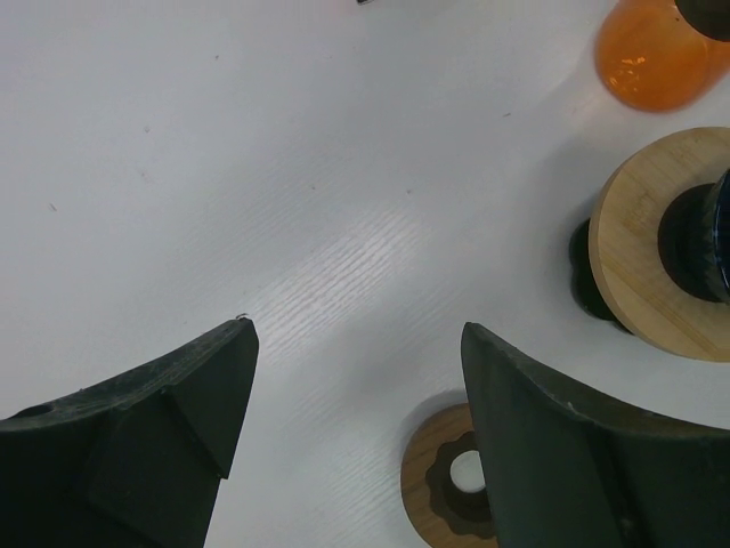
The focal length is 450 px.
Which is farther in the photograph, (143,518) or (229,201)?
(229,201)

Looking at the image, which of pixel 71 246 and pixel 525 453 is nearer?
pixel 525 453

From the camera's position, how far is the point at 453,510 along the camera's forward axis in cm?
28.3

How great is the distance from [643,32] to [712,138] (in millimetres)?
98

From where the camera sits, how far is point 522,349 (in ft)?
1.03

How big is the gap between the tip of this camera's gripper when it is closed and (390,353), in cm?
17.3

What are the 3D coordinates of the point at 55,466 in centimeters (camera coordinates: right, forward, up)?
(-4.0, 5.7, -2.4)

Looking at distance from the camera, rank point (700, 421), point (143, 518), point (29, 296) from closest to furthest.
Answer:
point (143, 518) < point (700, 421) < point (29, 296)

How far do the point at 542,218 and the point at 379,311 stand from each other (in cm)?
13.5

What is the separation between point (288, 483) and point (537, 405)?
0.28 metres

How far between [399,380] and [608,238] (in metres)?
0.16

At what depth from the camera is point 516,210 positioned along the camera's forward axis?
32.1 cm

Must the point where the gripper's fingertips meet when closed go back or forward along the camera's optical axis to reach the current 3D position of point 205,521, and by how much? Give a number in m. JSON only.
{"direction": "back", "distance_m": 0.041}

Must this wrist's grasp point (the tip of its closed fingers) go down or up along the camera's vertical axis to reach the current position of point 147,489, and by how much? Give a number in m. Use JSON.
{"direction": "down", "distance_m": 0.022}

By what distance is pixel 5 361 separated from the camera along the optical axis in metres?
0.33

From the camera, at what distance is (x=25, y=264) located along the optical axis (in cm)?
33.1

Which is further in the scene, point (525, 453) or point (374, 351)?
point (374, 351)

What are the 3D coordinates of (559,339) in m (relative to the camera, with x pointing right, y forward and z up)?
(0.134, 0.314, -0.043)

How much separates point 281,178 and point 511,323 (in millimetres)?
197

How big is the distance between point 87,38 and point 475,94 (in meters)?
0.30

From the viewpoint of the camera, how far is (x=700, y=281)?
0.701 ft

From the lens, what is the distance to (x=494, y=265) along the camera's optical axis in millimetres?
319

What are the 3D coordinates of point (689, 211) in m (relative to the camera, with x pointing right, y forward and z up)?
(0.158, 0.218, 0.033)

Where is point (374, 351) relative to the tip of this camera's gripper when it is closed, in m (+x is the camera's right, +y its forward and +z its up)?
(0.008, 0.168, -0.035)

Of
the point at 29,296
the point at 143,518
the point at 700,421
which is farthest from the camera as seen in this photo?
the point at 29,296

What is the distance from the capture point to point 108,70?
338mm

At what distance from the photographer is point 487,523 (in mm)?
282
